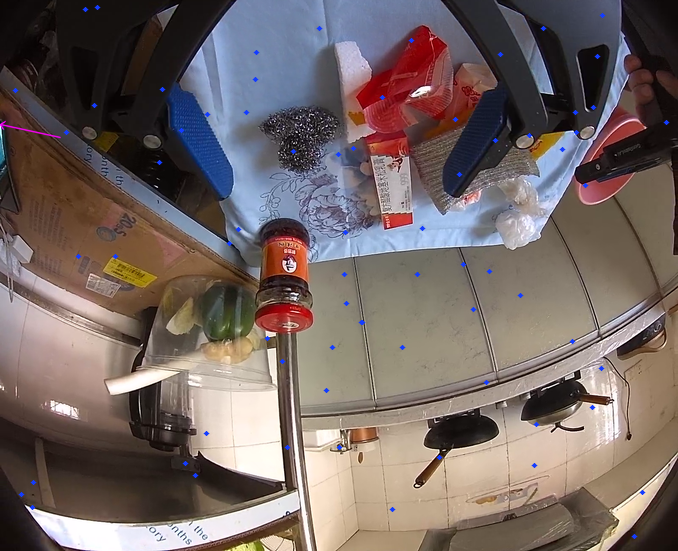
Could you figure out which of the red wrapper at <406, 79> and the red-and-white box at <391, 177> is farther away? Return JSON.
{"estimate": "red-and-white box"}

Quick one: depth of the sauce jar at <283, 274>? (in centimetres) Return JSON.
{"estimate_cm": 29.0}

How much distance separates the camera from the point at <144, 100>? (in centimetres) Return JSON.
{"estimate_cm": 4.3}

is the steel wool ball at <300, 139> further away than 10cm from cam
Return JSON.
{"estimate": true}

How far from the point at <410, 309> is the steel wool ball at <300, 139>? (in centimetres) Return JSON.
{"estimate_cm": 73.9}

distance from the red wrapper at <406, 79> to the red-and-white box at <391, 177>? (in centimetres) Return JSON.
{"estimate_cm": 11.7}

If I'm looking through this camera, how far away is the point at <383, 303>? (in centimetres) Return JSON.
{"estimate_cm": 90.3}

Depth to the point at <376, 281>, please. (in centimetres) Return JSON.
{"estimate_cm": 95.0}

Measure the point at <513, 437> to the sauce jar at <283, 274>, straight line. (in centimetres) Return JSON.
{"estimate_cm": 136.2}

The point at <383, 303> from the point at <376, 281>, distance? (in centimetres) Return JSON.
{"estimate_cm": 9.0}

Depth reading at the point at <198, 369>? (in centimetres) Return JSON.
{"estimate_cm": 29.2}

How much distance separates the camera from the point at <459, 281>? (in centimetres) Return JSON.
{"estimate_cm": 80.5}

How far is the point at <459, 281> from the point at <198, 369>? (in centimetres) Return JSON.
{"estimate_cm": 78.5}

